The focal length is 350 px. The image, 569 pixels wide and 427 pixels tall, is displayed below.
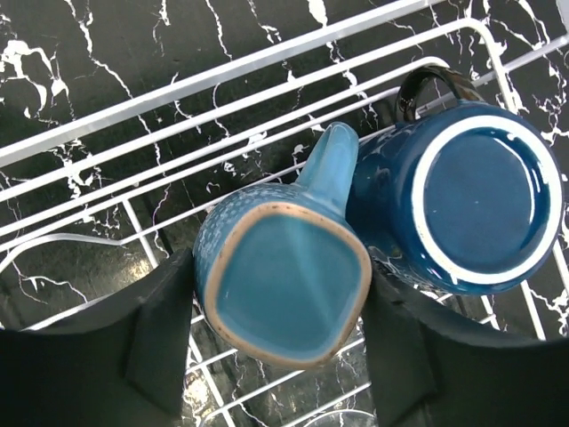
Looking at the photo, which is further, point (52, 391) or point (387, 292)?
point (387, 292)

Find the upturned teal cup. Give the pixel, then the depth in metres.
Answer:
(283, 289), 0.111 metres

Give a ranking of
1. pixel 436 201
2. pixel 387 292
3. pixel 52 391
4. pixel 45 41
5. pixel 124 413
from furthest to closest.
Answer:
1. pixel 45 41
2. pixel 436 201
3. pixel 387 292
4. pixel 124 413
5. pixel 52 391

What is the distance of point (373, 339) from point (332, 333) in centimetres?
1.5

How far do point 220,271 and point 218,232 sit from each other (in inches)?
0.57

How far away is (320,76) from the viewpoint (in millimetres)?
155

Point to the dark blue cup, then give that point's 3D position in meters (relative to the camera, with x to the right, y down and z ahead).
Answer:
[476, 196], at (0.080, -0.009, 0.144)

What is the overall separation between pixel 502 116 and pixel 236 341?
13.7 centimetres

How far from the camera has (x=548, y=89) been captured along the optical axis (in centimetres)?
25.9

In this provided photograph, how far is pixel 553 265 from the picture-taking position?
10.57 inches

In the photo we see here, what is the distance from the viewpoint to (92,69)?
0.699ft

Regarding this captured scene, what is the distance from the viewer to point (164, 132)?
5.90 inches

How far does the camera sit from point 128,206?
219 millimetres

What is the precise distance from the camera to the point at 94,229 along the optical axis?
0.717 feet

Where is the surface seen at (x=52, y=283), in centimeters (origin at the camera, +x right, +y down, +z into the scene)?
(-14.7, 4.2, 21.7)

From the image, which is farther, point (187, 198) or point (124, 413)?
point (187, 198)

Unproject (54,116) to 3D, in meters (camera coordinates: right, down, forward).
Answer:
(-0.143, -0.062, 0.212)

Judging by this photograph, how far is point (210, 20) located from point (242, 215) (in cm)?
17.2

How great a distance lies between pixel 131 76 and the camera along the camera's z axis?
0.217 m
